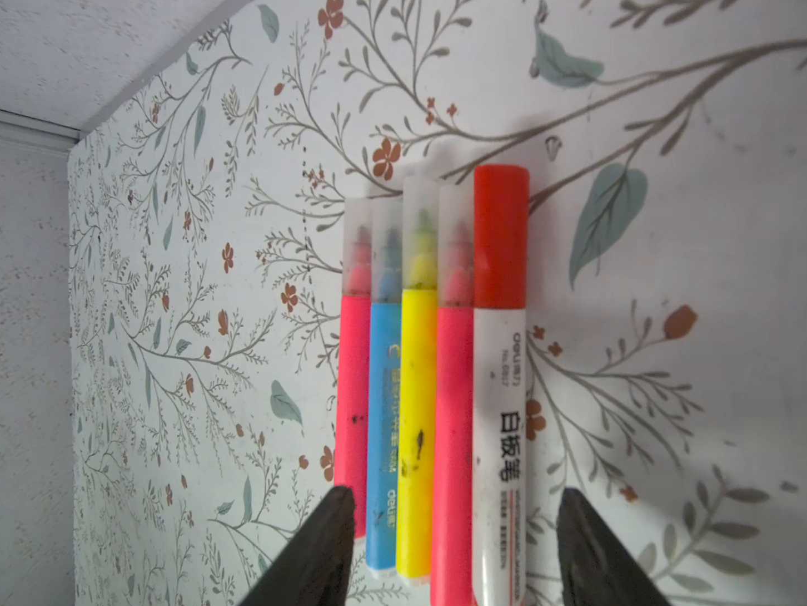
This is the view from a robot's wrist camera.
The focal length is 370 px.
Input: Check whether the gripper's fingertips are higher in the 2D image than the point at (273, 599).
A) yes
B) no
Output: A) yes
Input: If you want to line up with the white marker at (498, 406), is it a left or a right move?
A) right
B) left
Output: A) right
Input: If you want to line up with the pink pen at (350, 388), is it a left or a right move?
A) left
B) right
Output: A) left
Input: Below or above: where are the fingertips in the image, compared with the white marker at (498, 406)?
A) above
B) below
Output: B) below
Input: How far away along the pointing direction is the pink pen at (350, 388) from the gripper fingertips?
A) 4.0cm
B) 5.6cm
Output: B) 5.6cm
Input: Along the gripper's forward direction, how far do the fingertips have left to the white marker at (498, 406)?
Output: 1.9cm.
